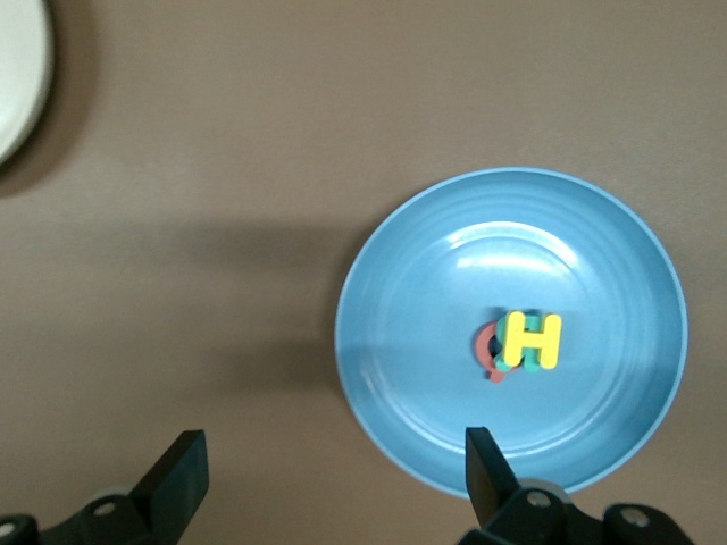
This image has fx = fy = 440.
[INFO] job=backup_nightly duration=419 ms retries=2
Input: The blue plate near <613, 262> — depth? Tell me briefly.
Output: 25.6 cm or so.
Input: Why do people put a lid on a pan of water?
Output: A lid traps heat so the water boils faster.
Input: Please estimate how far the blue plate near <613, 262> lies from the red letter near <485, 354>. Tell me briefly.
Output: Around 9.2 cm.
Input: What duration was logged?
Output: The logged duration was 419 ms.
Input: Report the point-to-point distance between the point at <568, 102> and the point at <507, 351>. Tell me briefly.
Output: 15.1 cm
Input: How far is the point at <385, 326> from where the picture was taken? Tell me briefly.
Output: Around 27.2 cm.
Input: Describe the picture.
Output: A blue plate holding a small pile of colorful letter shapes, with a yellow H on top, sits on a brownish surface near two black gripper fingers, and part of a white round object shows in the top left corner.
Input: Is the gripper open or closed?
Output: It is open.
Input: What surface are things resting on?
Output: They are resting on a plain brownish-beige surface.
